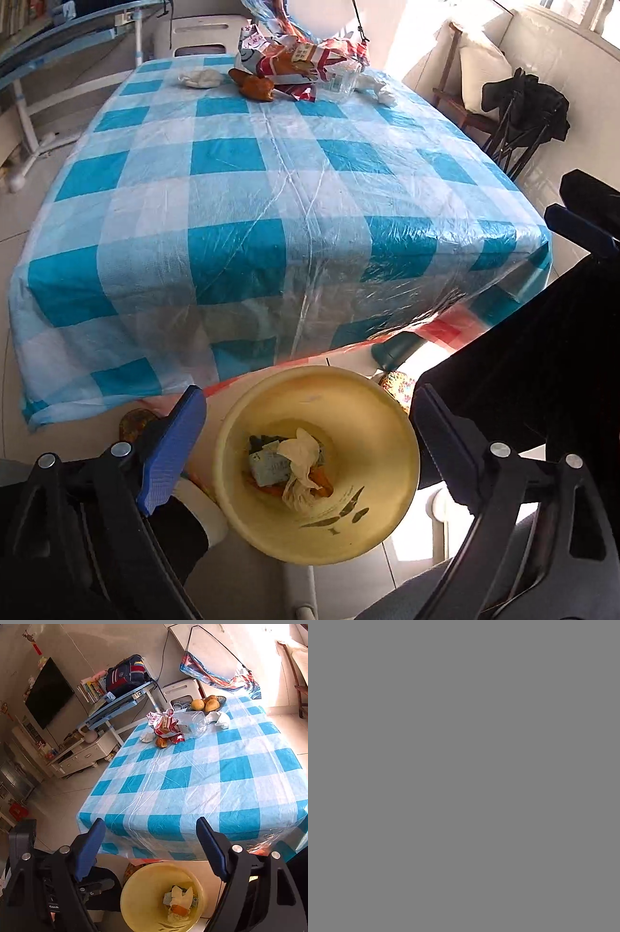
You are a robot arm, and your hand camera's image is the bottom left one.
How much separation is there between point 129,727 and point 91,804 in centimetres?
127.4

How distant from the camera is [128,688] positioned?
921 mm

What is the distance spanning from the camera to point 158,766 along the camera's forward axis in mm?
331

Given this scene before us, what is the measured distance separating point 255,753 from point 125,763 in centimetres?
33.9

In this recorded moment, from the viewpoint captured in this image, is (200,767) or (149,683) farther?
(149,683)

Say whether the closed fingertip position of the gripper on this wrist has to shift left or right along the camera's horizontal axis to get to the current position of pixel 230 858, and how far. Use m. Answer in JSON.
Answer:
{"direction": "right", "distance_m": 0.046}

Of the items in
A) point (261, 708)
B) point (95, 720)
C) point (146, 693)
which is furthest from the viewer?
point (95, 720)

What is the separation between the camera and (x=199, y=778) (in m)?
0.24

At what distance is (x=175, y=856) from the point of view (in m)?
0.27

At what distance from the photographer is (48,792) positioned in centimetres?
241.0

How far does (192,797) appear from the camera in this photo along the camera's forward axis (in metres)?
0.22

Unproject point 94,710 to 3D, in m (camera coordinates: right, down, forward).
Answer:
(-0.562, -0.649, 1.195)

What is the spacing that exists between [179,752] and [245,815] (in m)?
0.21

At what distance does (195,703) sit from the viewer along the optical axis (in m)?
0.46

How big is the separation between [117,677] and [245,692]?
975 mm

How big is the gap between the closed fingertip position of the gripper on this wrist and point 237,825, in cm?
11.0

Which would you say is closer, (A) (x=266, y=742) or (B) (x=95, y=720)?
(A) (x=266, y=742)

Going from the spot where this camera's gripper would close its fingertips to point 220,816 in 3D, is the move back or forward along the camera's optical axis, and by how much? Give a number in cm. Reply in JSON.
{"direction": "forward", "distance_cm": 4.3}

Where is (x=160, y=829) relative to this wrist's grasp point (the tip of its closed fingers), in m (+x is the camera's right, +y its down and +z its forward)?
(0.012, 0.038, 0.083)

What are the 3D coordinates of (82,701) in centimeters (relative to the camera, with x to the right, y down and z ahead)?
(-91.7, -100.8, 154.6)

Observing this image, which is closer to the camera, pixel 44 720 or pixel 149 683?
pixel 149 683

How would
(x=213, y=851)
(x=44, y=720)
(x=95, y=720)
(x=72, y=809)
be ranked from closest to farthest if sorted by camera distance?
(x=213, y=851) → (x=95, y=720) → (x=72, y=809) → (x=44, y=720)

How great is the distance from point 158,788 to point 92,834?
195 mm

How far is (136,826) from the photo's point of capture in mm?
234

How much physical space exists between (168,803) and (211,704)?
1.165 feet

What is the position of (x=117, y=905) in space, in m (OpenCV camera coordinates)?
(-0.116, 0.415, 0.329)

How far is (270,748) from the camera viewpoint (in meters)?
0.20
